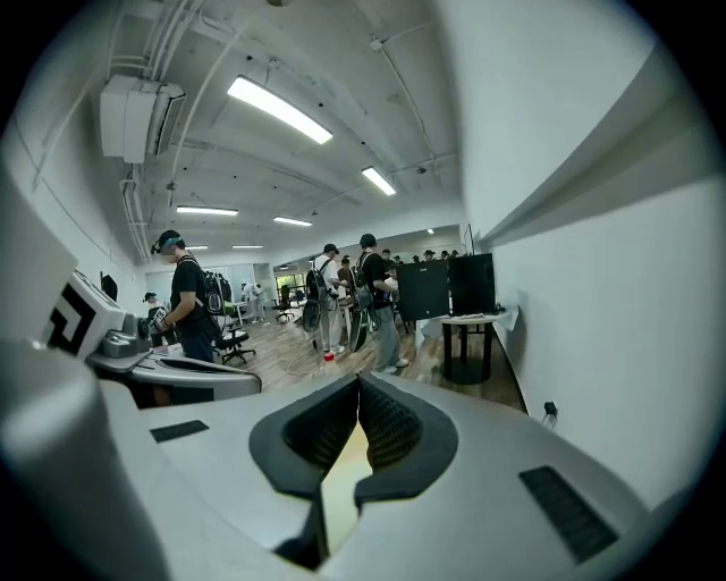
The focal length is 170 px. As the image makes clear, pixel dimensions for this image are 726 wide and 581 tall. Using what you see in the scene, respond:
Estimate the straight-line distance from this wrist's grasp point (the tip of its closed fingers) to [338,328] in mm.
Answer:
2526

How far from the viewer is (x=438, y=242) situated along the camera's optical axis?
14.054 ft

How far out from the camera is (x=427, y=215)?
402.1cm

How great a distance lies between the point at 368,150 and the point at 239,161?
7.611 feet

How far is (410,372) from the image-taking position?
5.813ft

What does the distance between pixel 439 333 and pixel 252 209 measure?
5407 millimetres

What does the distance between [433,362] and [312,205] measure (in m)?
4.952

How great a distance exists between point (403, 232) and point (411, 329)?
2.634m

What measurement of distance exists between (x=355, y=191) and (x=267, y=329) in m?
4.337

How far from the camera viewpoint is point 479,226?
2038 millimetres

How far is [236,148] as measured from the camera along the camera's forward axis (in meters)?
1.838

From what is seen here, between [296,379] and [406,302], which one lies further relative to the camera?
[296,379]

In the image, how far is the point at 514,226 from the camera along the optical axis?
3.724 feet

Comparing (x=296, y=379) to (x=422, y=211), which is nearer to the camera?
(x=296, y=379)

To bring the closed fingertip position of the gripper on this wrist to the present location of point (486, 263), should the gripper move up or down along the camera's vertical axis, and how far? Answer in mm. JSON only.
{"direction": "up", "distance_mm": 221}

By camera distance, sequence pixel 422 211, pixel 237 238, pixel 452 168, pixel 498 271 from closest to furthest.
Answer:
pixel 498 271 → pixel 452 168 → pixel 422 211 → pixel 237 238

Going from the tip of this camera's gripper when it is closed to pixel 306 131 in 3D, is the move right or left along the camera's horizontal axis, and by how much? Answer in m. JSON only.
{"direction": "left", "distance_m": 0.579}

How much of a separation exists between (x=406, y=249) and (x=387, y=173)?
2181mm

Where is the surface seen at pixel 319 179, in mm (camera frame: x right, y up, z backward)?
(-914, 2296, -3305)

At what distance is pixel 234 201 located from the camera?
138.01 inches

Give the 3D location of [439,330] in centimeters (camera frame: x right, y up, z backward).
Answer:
(98.2, -56.4, -201.4)

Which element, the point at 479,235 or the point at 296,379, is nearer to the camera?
the point at 296,379

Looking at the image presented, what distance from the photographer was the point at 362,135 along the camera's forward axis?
2052 mm

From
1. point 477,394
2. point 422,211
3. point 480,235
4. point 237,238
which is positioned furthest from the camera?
point 237,238

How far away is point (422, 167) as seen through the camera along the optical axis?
2.738m

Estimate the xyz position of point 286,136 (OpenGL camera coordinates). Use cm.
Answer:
(-111.9, 222.4, -194.7)

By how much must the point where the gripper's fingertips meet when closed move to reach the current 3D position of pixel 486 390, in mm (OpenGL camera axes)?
(1129, -894, -1095)
